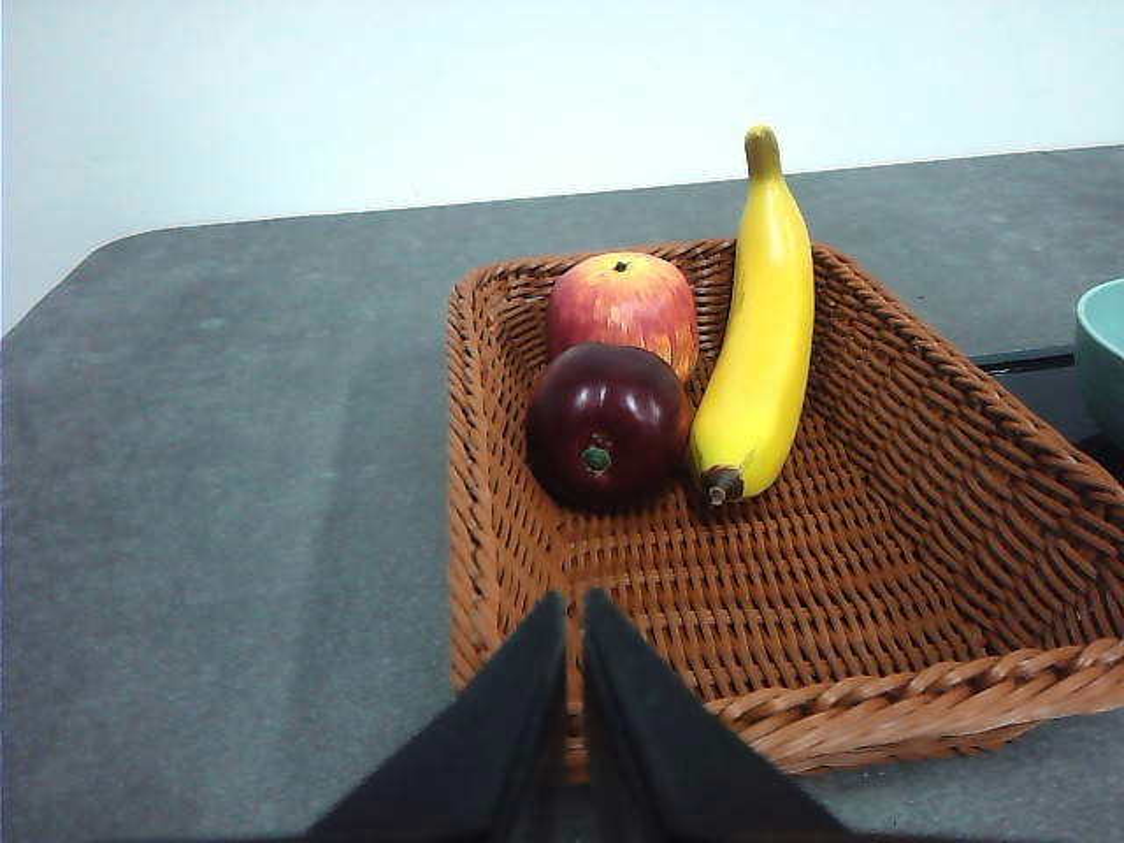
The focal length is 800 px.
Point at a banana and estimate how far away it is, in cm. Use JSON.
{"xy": [743, 429], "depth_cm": 29.2}
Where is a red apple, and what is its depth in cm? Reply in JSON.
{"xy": [622, 297], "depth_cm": 34.1}
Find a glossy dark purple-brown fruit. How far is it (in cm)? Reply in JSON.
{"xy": [610, 408], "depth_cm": 28.8}
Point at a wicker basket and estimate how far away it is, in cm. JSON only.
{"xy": [915, 598], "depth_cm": 27.1}
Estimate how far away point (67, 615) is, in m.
0.29
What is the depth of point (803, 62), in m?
0.68
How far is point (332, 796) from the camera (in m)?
0.23
